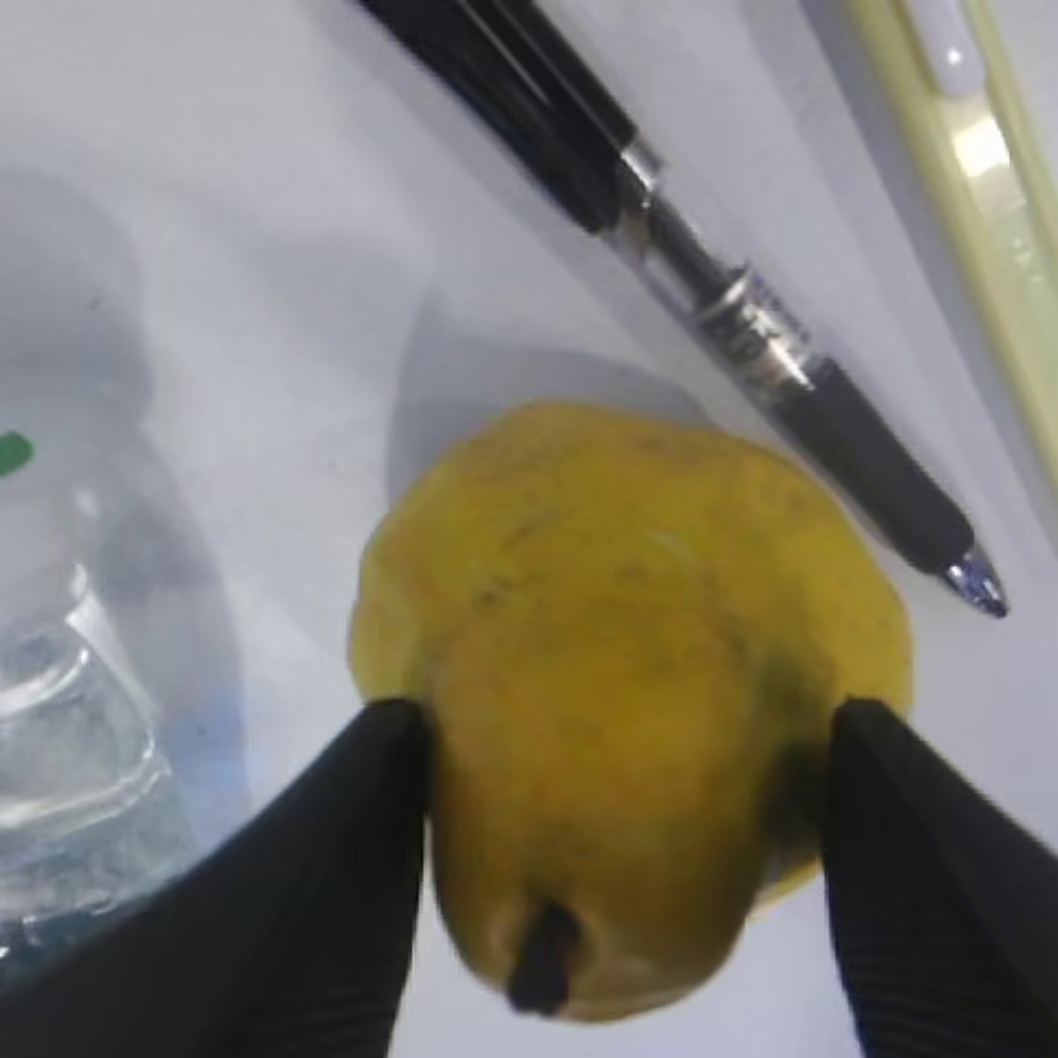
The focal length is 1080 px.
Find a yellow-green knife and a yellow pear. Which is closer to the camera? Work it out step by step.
Yellow-green knife: at (1023, 309), depth ≈ 15.2 cm
Yellow pear: at (627, 640), depth ≈ 11.0 cm
Compare the depths: 11.0 < 15.2
Closer to the camera: yellow pear
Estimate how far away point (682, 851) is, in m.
0.101
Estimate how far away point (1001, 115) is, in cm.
14.0
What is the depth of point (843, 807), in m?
0.111
